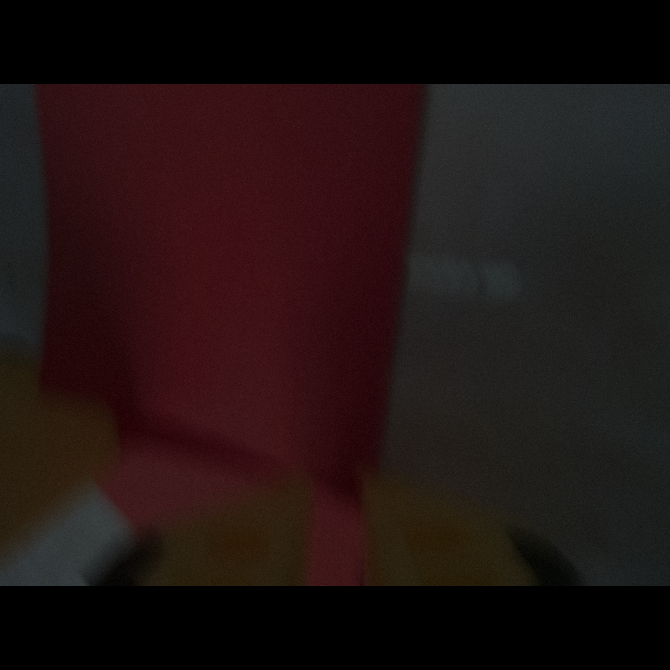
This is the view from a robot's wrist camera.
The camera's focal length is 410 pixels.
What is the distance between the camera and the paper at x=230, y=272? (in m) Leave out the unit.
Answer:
0.104
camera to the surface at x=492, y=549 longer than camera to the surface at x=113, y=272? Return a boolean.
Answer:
False
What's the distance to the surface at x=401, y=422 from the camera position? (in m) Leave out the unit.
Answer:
0.095
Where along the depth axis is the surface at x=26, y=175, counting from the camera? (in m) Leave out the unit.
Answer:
0.142
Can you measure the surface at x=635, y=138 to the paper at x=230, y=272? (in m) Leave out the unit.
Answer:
0.086
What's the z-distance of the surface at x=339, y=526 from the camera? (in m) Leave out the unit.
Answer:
0.106
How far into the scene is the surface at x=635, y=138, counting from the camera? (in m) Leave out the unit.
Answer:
0.067
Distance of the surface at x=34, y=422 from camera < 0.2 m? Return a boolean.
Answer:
True
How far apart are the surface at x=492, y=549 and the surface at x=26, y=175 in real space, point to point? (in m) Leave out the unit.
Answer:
0.178
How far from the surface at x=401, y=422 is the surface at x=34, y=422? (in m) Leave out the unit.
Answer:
0.081
